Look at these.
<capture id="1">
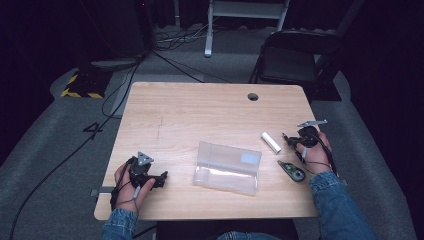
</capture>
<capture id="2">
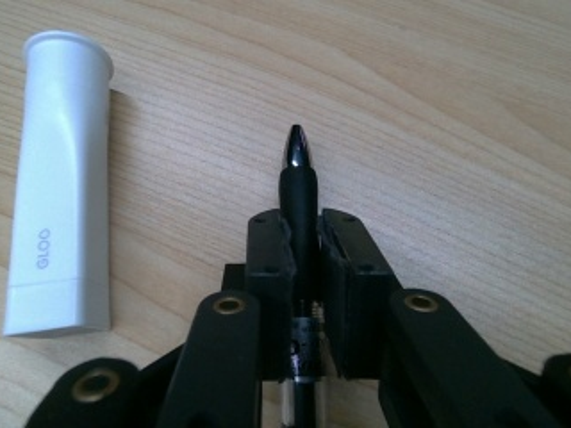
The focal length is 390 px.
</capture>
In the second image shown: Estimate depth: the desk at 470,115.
13.8 cm.
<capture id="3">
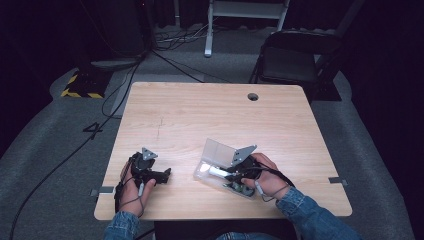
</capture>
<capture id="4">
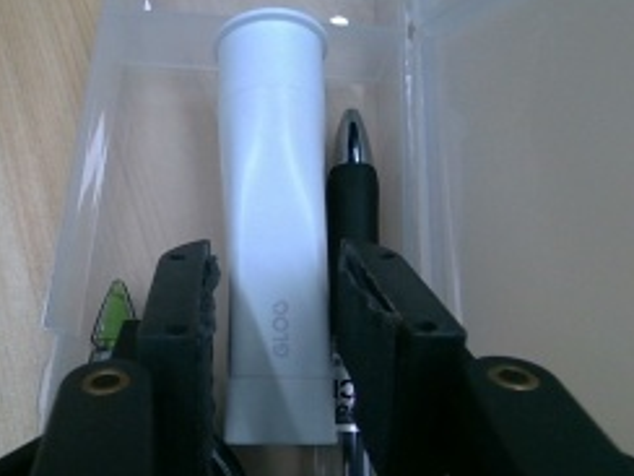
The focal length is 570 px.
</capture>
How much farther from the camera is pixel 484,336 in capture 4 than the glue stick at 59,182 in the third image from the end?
3.1 cm.
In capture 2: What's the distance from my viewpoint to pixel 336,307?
8.0 cm.
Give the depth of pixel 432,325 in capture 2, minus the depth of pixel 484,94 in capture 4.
-9.2 cm.
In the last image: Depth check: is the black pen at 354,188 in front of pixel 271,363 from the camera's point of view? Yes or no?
No.
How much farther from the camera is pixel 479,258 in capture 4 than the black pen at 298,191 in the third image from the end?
4.4 cm.
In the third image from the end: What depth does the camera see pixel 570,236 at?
12.3 cm.
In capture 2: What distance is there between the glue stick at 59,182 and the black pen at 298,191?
6.5 cm.
